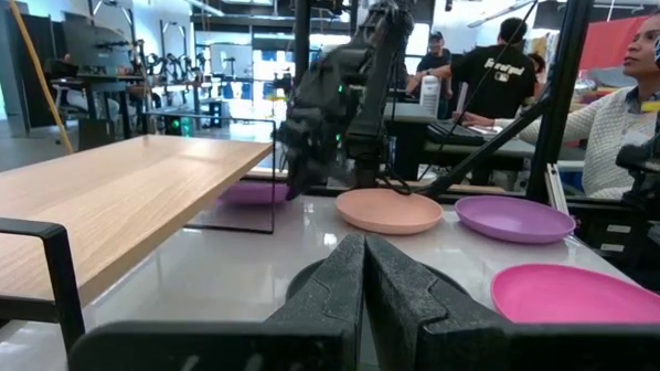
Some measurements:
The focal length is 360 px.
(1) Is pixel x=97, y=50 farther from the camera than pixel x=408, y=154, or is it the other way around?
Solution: pixel x=97, y=50
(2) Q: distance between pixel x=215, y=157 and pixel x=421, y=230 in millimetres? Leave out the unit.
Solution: 332
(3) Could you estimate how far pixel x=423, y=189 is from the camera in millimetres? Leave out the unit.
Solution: 756
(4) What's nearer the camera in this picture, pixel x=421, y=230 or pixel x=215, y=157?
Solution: pixel x=215, y=157
